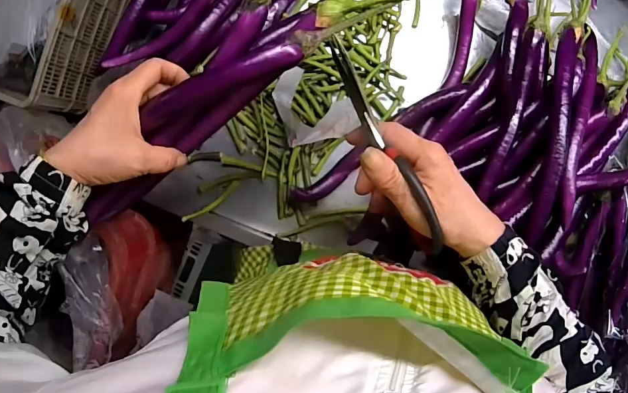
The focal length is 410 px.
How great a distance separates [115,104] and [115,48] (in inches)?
8.47

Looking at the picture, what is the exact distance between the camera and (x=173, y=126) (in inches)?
13.19

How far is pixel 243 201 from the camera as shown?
521 mm

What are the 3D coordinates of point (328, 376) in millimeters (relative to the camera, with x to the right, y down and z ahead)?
(8, 96, 203)

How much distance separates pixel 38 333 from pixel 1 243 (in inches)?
27.05

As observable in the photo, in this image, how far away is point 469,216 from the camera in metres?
0.30

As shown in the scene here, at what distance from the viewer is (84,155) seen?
0.28 m

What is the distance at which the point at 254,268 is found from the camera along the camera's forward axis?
505 mm

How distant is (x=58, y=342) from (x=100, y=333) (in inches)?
18.14

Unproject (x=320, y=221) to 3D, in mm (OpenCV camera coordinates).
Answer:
(9, 32, 525)

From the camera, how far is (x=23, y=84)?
37.88 inches

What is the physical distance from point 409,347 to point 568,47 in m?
0.38

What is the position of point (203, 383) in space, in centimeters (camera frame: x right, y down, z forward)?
(-5.4, 9.3, 18.2)

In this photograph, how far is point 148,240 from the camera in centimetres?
55.6

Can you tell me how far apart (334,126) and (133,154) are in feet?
0.86

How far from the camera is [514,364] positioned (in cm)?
18.0

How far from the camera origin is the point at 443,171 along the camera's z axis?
12.07 inches

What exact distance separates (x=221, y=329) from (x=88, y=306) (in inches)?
12.13
